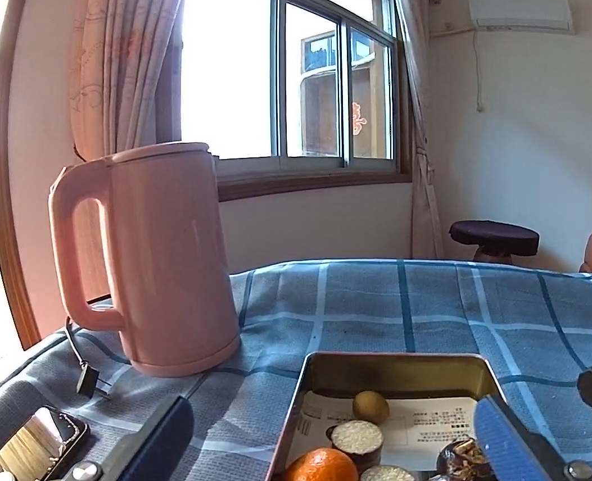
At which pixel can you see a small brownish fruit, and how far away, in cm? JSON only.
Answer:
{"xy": [370, 407], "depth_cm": 23.0}

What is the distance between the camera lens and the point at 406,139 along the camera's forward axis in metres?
2.248

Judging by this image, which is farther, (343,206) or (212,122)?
(343,206)

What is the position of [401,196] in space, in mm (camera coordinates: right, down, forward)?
(711, -316, 2266)

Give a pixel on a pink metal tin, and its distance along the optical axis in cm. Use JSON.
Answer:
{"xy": [398, 360], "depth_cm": 25.4}

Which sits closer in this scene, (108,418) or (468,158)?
(108,418)

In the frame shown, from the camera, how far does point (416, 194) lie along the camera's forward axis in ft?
7.724

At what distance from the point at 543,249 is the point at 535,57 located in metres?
1.451

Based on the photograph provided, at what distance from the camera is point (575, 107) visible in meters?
1.669

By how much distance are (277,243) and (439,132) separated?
1734 mm

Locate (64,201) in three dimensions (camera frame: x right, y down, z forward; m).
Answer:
(-0.210, -0.045, 0.261)

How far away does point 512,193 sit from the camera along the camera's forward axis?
212.2 centimetres

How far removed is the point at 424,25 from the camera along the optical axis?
81.82 inches

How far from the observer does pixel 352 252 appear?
1.902 meters

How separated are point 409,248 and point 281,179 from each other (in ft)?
4.527

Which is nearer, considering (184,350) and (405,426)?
(405,426)

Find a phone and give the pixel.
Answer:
(22,460)

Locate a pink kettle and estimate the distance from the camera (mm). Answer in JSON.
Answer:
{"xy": [162, 258], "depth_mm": 310}

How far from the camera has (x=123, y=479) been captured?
61mm

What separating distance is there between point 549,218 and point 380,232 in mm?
1263

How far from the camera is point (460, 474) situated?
14.9 cm
